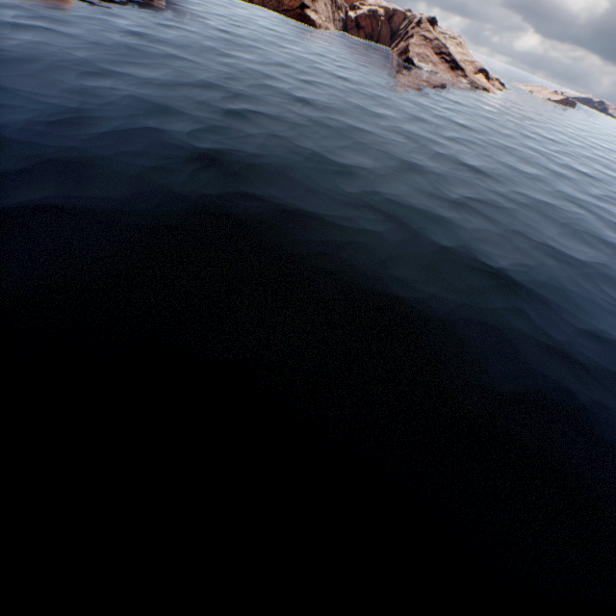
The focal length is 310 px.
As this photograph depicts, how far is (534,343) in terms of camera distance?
15.0 m

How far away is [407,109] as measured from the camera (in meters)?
44.3

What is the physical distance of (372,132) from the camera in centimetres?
3192

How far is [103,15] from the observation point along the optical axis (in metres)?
35.2

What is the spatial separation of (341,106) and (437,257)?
27198mm

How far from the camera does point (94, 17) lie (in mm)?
33781

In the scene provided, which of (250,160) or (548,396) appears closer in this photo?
(548,396)

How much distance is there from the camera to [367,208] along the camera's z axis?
2006 cm

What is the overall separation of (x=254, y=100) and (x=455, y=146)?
79.2ft

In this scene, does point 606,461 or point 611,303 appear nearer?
point 606,461

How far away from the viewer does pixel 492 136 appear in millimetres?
47344

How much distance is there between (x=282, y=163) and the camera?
21.3 m

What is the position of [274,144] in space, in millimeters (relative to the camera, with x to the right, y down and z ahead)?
(-2490, -12232, 23094)

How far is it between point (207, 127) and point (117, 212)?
1216cm

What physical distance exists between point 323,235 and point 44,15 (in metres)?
37.9

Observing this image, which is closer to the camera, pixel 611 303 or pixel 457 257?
pixel 457 257

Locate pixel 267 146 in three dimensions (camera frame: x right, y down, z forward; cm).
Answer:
(-298, -1176, 2247)

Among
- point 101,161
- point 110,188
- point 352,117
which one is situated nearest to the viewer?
point 110,188

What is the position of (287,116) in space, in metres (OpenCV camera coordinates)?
(-1.89, -17.48, 28.17)

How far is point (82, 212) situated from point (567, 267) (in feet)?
96.7

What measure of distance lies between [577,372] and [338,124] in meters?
28.4

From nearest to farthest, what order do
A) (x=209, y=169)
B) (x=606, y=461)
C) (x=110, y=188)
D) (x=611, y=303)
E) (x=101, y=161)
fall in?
1. (x=606, y=461)
2. (x=110, y=188)
3. (x=101, y=161)
4. (x=209, y=169)
5. (x=611, y=303)

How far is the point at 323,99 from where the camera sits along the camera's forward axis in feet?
117
